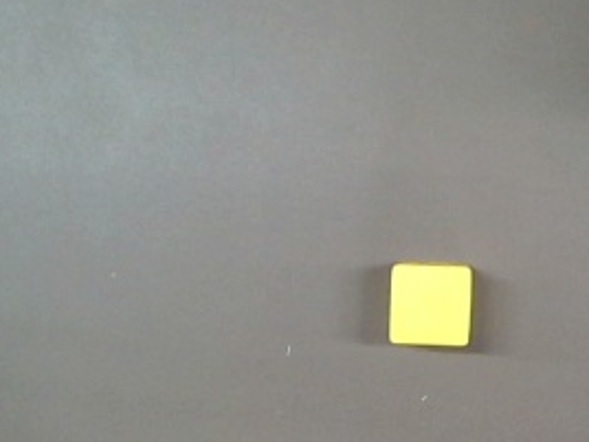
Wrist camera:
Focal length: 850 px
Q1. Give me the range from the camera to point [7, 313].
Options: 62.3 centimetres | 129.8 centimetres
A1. 62.3 centimetres

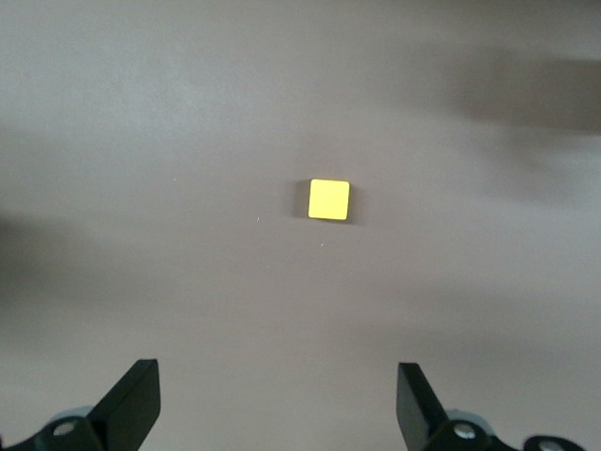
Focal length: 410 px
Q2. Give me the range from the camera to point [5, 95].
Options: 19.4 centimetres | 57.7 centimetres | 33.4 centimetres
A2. 57.7 centimetres

